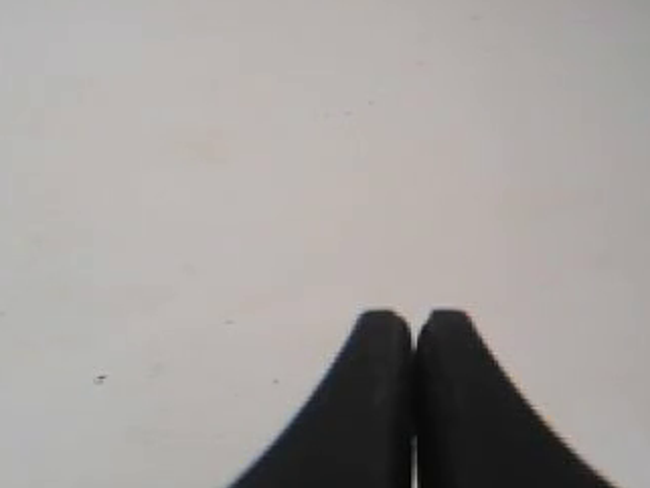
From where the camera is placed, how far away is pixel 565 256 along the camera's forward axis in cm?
40.1

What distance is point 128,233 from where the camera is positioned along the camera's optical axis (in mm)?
446

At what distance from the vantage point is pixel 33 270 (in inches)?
17.07

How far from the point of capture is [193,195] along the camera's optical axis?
46.2 cm

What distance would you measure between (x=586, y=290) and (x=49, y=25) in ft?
1.266

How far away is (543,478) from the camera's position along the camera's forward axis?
0.079 m

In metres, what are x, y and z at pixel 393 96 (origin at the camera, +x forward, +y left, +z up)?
(0.511, -0.035, 0.077)

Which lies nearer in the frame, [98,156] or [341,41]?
[98,156]

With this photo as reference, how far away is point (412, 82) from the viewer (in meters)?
0.520

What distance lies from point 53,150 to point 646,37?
0.317 meters

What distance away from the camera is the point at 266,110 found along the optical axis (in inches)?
20.17

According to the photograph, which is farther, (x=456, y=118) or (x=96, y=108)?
(x=96, y=108)

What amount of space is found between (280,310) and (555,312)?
0.106 m

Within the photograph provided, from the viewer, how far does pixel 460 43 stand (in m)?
0.547

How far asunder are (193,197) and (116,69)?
0.140 meters

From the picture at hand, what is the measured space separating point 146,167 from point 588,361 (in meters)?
0.235

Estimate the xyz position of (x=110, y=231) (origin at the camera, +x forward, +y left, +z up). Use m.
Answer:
(0.449, 0.094, 0.006)

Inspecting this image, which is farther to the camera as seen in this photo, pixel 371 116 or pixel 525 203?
pixel 371 116

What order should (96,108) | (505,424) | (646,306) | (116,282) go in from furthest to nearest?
(96,108)
(116,282)
(646,306)
(505,424)

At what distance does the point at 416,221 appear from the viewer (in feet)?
1.407

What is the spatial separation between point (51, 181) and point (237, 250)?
0.372 feet

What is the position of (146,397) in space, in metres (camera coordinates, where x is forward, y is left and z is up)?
(0.370, 0.063, -0.055)

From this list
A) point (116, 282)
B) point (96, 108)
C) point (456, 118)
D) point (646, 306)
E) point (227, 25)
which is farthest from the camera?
point (227, 25)
